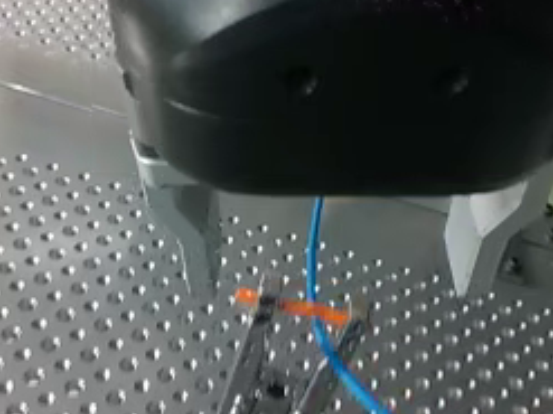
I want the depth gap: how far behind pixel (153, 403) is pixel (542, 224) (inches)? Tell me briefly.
About 7.8 inches.
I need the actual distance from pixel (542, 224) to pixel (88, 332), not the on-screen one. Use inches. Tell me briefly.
Close to 14.1 inches.
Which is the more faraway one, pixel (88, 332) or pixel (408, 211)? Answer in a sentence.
Pixel (408, 211) sits farther back.
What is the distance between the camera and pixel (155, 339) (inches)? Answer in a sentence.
I'd estimate 14.2 inches.
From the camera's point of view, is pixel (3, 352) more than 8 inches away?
Yep
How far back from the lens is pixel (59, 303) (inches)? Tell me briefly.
Estimated at 14.3 inches.
